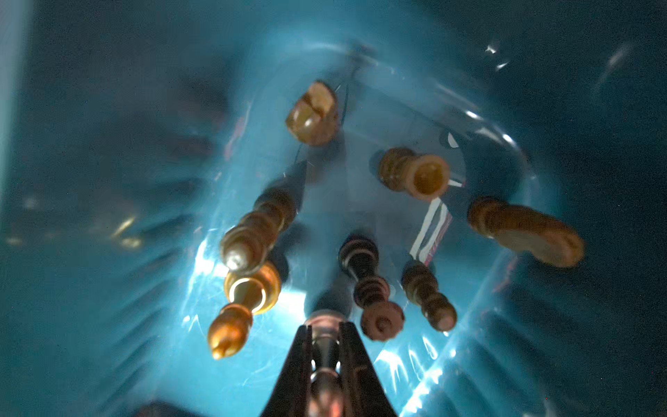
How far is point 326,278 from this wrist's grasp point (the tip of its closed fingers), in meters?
0.025

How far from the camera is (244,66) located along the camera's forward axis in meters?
0.088

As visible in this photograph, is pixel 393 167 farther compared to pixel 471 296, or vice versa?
pixel 471 296

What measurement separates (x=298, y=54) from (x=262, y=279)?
3.40 inches

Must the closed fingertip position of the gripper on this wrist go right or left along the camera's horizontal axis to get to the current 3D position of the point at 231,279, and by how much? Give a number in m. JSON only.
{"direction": "left", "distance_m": 0.041}

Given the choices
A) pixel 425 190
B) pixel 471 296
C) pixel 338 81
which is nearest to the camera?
pixel 425 190

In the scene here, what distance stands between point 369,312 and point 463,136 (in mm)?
78

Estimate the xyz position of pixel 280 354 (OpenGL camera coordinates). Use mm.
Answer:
(-24, -74, -123)

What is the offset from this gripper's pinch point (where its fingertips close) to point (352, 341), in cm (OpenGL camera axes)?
(0.9, 0.6, 1.4)

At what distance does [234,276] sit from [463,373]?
12.1 centimetres

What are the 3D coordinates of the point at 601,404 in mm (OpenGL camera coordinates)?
(89, -61, -76)

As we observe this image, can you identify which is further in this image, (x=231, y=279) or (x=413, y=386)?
(x=413, y=386)

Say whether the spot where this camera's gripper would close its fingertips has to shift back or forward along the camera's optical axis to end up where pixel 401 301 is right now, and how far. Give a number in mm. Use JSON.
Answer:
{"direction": "forward", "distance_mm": 22}

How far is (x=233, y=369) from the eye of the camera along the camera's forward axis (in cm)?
12.4

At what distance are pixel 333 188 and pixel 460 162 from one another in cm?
5.6

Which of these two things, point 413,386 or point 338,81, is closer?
point 338,81

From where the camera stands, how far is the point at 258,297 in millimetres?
96

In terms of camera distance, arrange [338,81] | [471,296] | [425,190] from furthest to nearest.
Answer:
[471,296], [338,81], [425,190]

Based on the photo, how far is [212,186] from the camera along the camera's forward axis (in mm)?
101

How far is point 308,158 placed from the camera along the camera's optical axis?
10.2 centimetres

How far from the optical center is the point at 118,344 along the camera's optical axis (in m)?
0.090

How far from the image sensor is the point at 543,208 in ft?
0.338

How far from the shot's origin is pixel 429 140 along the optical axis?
3.94 inches

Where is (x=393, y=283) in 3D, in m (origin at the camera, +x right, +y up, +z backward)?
(0.033, -0.037, -0.115)

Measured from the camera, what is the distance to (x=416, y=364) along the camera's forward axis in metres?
0.125

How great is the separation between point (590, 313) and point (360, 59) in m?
0.123

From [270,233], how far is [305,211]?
0.114 feet
